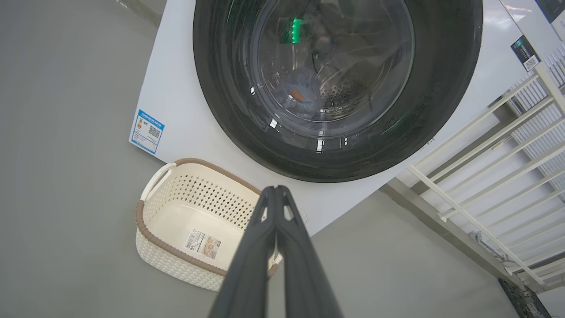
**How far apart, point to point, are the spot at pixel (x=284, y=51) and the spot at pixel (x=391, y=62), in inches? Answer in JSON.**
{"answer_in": 8.1}

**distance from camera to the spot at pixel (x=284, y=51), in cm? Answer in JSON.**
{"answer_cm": 44.1}

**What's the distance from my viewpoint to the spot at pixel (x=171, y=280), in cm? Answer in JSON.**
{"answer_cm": 41.3}

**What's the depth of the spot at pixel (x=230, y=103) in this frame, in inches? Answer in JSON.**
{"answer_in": 16.3}

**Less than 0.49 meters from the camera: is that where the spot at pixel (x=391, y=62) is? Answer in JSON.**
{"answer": true}

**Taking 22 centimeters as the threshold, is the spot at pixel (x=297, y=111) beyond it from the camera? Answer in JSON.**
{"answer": true}

